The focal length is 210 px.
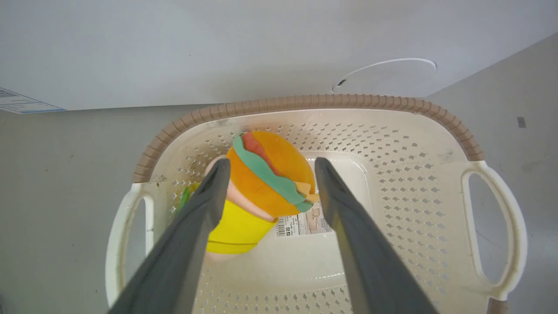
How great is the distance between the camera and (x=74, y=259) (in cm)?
30.8

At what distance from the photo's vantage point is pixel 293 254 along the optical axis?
0.311m

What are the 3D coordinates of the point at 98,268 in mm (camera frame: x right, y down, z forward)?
(-268, 175, 307)

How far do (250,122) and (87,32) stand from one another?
0.495 feet

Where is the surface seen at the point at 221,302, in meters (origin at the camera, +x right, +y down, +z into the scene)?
(-0.066, 0.179, 0.249)

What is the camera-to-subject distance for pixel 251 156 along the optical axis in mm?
195

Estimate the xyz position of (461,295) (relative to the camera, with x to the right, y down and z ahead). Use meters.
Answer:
(0.174, 0.136, 0.189)

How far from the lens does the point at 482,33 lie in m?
0.168

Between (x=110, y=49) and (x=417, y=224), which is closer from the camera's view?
(x=110, y=49)

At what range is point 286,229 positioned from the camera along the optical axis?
12.47 inches

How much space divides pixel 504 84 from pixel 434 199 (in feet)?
1.115

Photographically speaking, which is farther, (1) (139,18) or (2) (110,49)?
(2) (110,49)

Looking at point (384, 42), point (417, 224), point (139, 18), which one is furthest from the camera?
point (417, 224)

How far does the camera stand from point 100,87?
10.37 inches

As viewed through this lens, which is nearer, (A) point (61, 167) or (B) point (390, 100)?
(B) point (390, 100)

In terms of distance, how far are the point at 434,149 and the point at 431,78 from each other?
0.309 feet

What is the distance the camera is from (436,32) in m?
0.168

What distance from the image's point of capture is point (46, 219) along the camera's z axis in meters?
0.316

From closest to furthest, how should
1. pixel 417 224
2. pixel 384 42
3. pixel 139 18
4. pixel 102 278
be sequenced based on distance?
1. pixel 139 18
2. pixel 384 42
3. pixel 417 224
4. pixel 102 278

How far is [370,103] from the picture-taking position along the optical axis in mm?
196

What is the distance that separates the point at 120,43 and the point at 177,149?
10.3cm

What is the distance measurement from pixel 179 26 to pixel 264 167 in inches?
5.19

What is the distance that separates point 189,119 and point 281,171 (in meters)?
0.093
